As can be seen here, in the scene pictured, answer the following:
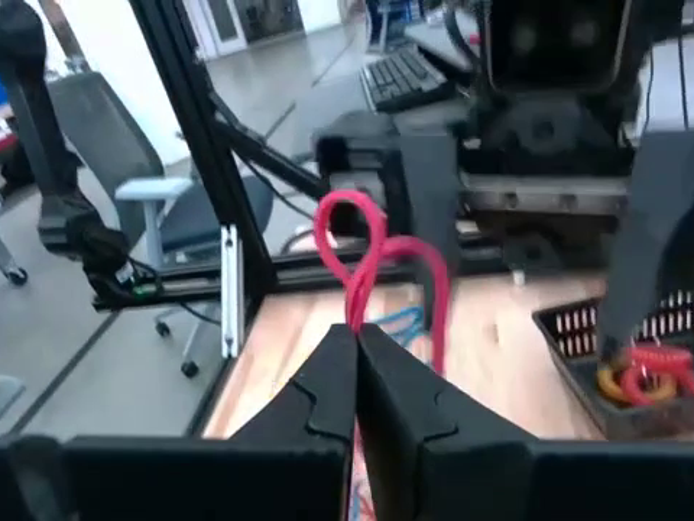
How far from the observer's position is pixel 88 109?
1.712 metres

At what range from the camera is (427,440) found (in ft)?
0.194

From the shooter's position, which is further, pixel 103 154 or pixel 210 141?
pixel 103 154

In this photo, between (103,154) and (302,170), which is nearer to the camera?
(302,170)

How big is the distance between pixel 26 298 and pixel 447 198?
3428 mm

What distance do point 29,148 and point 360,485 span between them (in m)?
0.590

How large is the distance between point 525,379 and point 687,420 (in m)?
0.113

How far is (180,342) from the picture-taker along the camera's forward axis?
207.5cm

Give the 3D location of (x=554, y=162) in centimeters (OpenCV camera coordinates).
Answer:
(7.8, -3.7, 18.4)

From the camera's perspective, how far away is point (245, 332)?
56.7 centimetres

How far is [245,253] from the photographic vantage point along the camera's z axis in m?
0.585

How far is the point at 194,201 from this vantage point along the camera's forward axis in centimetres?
180.8

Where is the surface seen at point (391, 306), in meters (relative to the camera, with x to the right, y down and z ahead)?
(0.050, 0.053, 0.547)

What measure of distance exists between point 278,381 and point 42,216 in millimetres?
409

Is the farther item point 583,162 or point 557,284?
point 557,284

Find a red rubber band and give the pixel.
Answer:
[354,268]

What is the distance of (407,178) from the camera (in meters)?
0.178

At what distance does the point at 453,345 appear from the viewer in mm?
473
